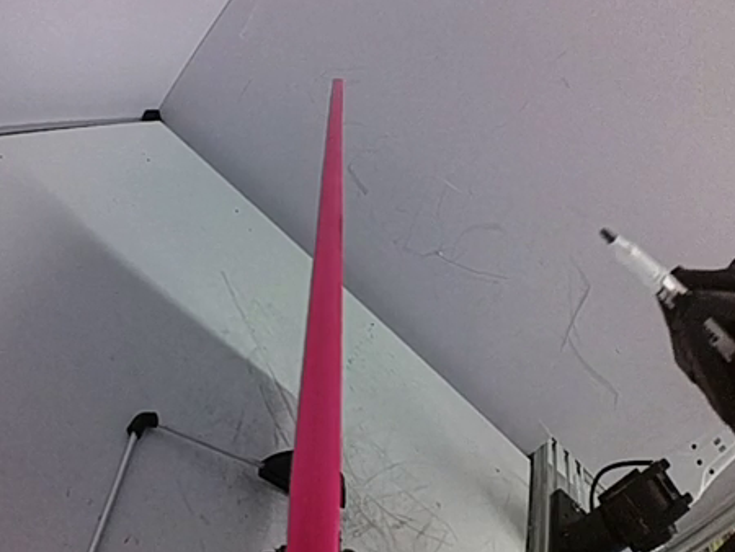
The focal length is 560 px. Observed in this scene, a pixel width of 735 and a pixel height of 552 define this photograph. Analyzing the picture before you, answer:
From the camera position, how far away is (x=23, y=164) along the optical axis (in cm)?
46.6

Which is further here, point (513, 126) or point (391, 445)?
point (513, 126)

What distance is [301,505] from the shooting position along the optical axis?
7.1 cm

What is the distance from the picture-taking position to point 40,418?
11.82 inches

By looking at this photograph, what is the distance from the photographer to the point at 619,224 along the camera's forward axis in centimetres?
65.1

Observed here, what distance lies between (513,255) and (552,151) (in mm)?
141

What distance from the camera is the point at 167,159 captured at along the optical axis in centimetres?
66.8

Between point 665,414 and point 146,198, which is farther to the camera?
point 665,414

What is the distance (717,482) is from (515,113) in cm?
62.2

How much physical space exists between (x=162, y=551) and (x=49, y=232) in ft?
0.948

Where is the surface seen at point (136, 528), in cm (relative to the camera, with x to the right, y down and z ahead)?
(-13.8, 15.4, 29.4)

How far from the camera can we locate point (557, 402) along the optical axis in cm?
72.5

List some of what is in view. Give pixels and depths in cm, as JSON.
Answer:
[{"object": "small rectangular whiteboard", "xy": [190, 533], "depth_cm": 31.7}]

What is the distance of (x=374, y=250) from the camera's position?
736 millimetres

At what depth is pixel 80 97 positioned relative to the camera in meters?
0.592

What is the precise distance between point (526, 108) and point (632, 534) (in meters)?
0.504

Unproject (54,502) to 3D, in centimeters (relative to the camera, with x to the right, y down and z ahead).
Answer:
(-17.8, 13.2, 26.7)

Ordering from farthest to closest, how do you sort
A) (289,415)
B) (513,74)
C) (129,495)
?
(513,74) → (289,415) → (129,495)
